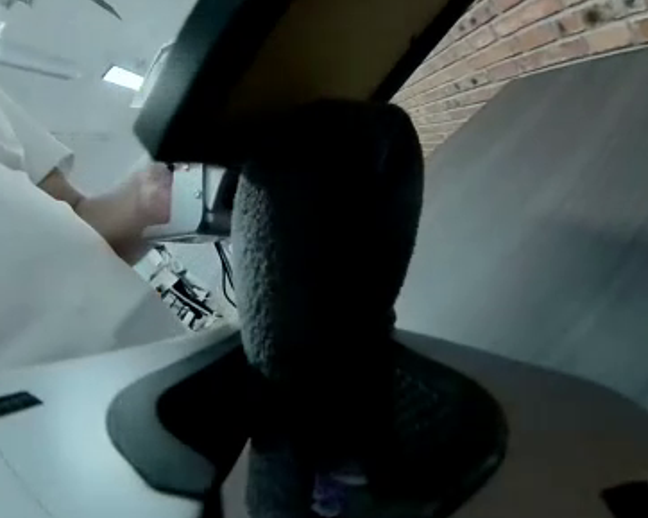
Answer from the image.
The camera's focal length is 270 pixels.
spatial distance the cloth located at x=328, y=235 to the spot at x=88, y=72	3879 millimeters
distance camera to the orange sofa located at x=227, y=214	not in view
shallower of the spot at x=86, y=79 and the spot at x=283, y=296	the spot at x=283, y=296
